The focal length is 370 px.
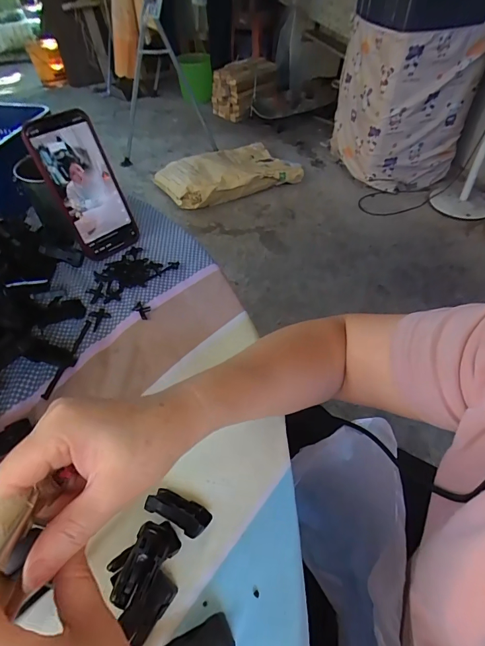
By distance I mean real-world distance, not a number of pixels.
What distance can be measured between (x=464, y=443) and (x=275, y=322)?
1.243 metres

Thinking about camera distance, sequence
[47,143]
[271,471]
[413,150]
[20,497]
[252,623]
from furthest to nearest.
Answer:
1. [413,150]
2. [47,143]
3. [271,471]
4. [252,623]
5. [20,497]

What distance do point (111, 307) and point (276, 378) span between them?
221mm

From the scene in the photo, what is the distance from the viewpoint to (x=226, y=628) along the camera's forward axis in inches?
9.08

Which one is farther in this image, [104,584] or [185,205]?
[185,205]

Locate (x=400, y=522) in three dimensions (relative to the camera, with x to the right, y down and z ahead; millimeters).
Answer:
(159, 202, 378)

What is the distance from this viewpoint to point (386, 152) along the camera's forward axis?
2.109m

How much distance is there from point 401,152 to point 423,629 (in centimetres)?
234.3

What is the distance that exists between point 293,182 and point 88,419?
2259 mm

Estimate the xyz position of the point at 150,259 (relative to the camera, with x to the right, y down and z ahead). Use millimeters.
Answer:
(-118, -82, 482)

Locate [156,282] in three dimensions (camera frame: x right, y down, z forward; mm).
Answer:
(-102, -48, 446)

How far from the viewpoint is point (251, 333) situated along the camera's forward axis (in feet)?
1.252

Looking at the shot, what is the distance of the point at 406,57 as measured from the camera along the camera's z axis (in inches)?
71.77

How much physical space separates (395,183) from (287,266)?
103.6cm

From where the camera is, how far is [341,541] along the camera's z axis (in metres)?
0.525

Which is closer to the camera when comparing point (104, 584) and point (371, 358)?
point (104, 584)

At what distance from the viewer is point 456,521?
0.804 ft

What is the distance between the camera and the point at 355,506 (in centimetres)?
50.3

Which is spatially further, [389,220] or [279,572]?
[389,220]

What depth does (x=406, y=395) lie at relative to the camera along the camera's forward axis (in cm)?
29.9

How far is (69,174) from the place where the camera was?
1.427 ft

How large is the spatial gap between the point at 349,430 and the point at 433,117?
224.5cm

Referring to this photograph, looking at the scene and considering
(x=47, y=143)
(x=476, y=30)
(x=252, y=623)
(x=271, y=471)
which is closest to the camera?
(x=252, y=623)
